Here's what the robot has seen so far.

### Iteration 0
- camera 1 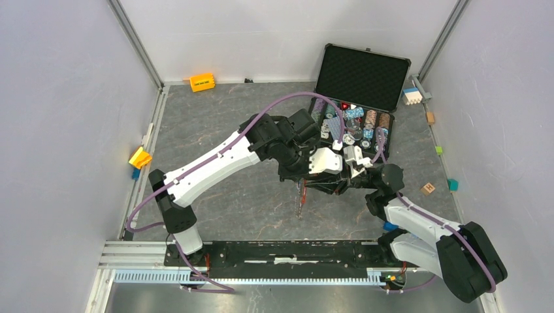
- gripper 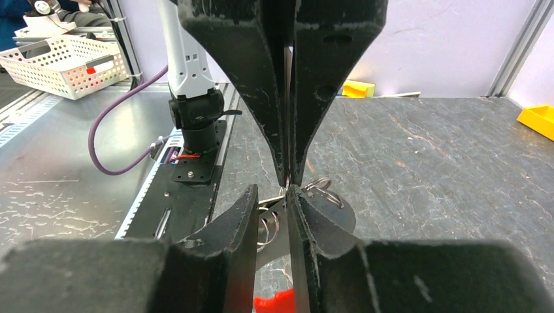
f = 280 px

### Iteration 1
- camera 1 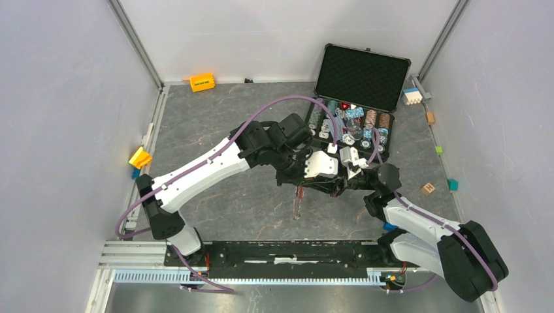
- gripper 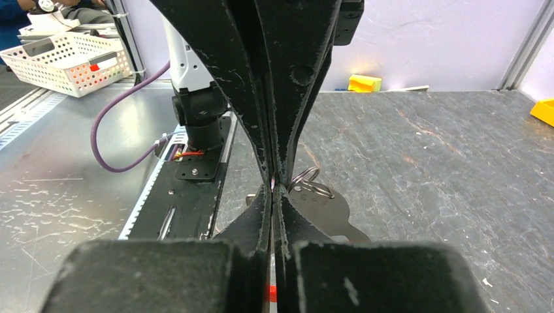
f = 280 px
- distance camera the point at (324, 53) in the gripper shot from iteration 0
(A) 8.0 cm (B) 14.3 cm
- A
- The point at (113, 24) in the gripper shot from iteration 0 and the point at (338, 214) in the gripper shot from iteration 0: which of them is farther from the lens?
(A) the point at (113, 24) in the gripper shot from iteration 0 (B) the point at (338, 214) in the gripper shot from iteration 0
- A
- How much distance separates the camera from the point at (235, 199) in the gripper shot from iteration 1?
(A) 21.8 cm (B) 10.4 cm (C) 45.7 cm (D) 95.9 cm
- C
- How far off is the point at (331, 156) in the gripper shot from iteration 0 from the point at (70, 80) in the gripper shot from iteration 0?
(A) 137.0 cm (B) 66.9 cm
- B
